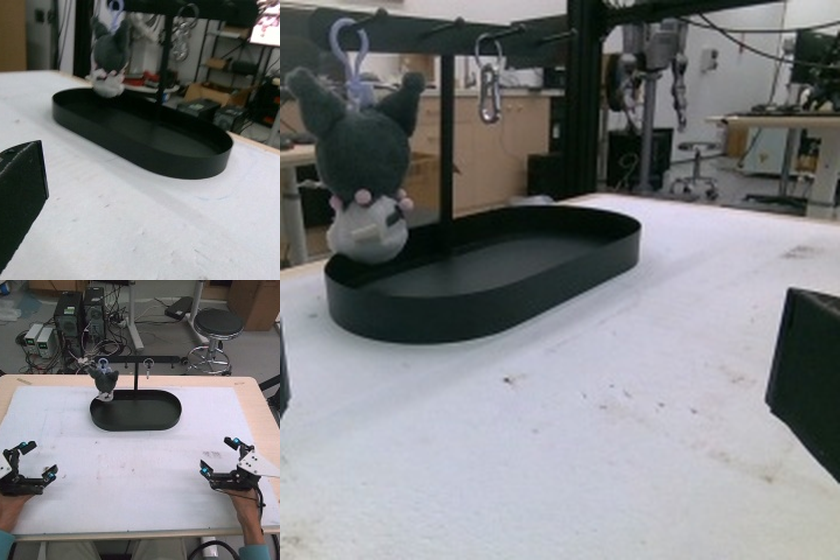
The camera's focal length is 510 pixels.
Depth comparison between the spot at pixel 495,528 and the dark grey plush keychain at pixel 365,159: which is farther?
dark grey plush keychain at pixel 365,159

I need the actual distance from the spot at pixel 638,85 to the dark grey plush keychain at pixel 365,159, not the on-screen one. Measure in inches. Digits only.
143.4

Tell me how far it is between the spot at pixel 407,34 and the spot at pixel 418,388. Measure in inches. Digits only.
9.9

